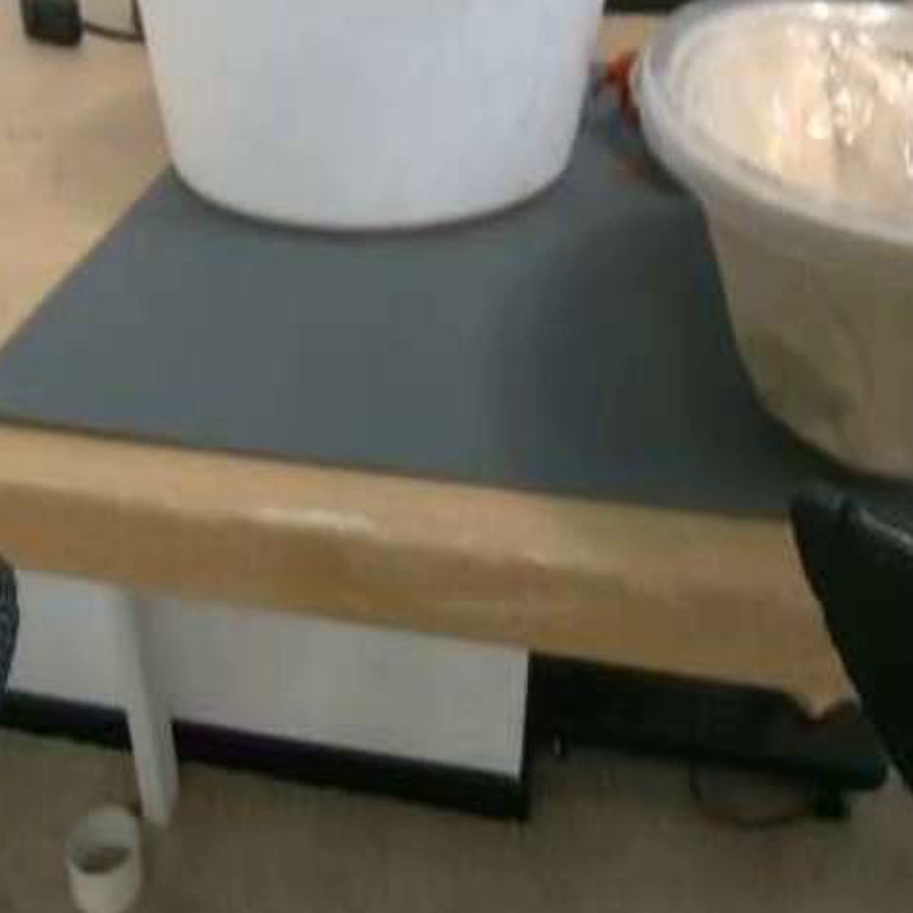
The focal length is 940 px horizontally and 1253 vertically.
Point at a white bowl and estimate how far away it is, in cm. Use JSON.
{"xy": [366, 16], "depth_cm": 32.3}
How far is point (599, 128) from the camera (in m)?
0.458
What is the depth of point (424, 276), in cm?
33.7
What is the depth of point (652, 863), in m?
1.092
